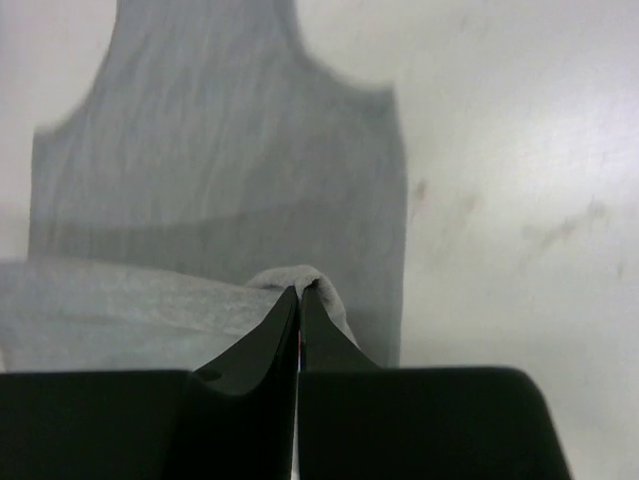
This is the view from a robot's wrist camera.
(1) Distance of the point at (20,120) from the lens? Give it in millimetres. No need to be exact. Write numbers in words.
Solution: Four hundred eighty-four millimetres
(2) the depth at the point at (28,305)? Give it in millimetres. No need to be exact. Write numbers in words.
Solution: Four hundred twenty-eight millimetres
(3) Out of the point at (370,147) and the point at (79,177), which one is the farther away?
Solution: The point at (79,177)
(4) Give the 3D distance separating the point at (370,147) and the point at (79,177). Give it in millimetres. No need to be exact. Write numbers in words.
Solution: Three hundred twenty millimetres
